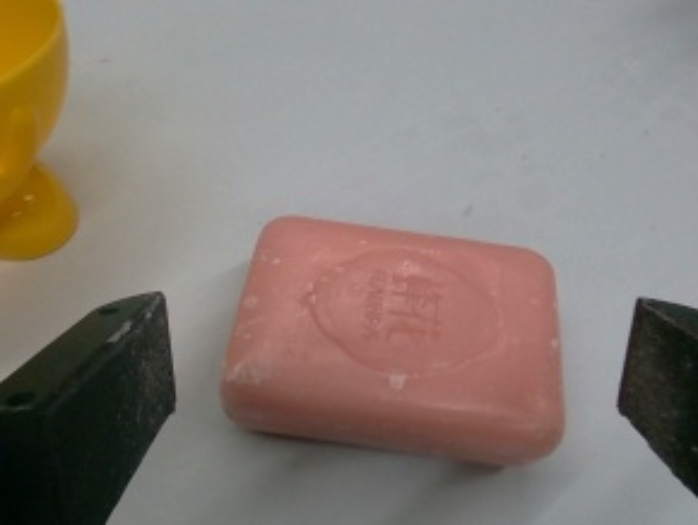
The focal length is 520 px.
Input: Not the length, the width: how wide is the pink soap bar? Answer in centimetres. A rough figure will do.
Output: 5 cm
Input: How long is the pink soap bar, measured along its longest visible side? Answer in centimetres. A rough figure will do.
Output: 7 cm
